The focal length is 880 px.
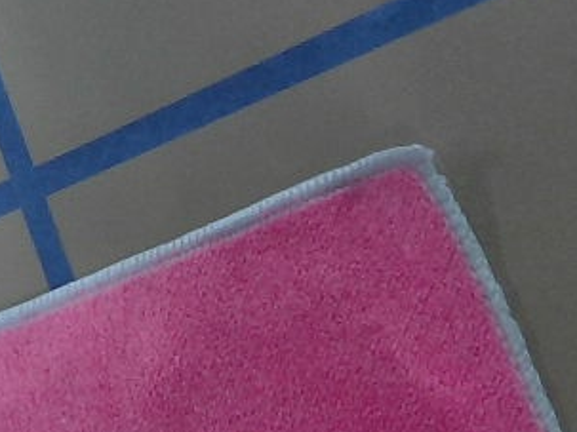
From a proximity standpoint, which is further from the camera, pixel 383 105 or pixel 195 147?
pixel 195 147

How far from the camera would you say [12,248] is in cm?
28.3

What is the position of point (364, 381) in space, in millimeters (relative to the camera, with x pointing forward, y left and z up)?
(248, -21, -46)

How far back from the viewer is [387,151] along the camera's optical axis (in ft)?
0.78

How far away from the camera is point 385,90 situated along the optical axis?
0.776ft

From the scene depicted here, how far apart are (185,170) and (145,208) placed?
0.71 inches

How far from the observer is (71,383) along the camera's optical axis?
280mm

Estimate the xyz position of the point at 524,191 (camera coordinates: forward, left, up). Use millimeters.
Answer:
(228, -61, 7)

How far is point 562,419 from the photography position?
233mm

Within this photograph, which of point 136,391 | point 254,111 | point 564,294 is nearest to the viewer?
point 564,294

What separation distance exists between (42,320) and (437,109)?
141 millimetres

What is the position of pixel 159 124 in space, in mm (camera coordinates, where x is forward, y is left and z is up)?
(260, 39, 27)

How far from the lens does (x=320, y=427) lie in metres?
0.25

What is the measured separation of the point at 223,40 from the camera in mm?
250

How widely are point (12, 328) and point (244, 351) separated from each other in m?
0.08

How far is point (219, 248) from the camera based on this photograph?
0.26 metres

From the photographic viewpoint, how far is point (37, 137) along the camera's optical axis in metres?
0.28

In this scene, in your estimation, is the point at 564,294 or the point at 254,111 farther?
the point at 254,111

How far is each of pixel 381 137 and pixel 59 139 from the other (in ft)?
0.34

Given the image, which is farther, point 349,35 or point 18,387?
point 18,387

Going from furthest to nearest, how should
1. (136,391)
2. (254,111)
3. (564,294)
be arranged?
(136,391) > (254,111) > (564,294)

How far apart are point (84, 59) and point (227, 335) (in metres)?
0.09

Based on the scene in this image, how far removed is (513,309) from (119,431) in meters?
0.13
